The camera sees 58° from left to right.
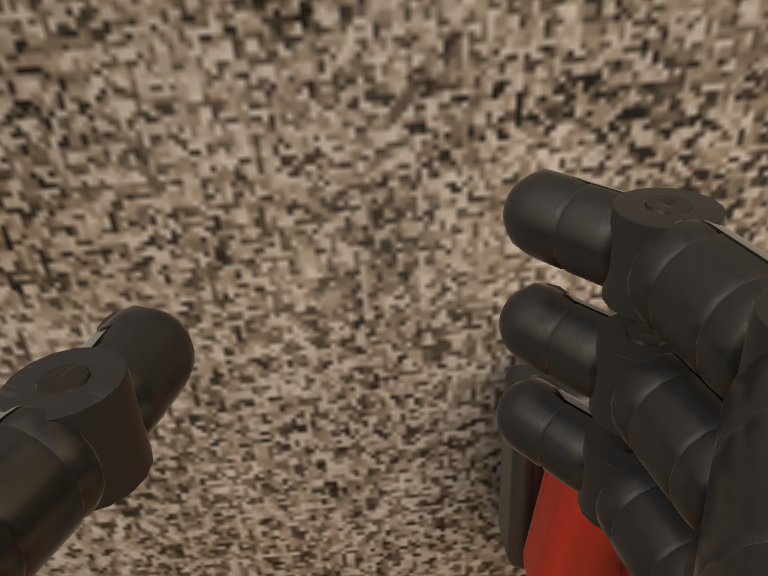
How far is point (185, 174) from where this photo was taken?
220mm

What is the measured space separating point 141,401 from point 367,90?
0.129m

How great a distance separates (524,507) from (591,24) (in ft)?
0.568

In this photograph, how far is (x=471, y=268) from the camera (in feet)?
0.796

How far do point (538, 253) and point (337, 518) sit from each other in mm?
217

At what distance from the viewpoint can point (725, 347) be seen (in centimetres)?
8.0

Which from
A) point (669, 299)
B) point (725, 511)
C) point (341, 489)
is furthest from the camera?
point (341, 489)

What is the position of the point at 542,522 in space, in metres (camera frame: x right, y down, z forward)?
(0.057, 0.084, 0.246)

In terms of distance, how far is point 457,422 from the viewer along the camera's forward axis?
277 millimetres

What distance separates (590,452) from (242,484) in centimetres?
19.7

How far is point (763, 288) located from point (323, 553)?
0.270 metres

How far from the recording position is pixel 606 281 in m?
0.109

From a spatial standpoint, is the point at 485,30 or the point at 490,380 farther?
the point at 490,380

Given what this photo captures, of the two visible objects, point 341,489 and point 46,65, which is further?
point 341,489

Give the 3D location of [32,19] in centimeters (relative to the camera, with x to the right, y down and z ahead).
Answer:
(-10.0, -7.6, 19.5)

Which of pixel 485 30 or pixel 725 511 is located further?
pixel 485 30

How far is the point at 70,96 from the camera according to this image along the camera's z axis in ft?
0.677

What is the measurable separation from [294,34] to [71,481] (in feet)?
0.478

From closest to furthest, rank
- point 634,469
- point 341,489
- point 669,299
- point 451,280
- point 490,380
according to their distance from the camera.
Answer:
1. point 669,299
2. point 634,469
3. point 451,280
4. point 490,380
5. point 341,489

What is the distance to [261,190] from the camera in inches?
8.83

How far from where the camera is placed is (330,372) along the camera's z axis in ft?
0.859

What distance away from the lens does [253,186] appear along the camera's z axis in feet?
0.733

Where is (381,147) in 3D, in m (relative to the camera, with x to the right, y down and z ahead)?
(-0.001, -0.045, 0.219)
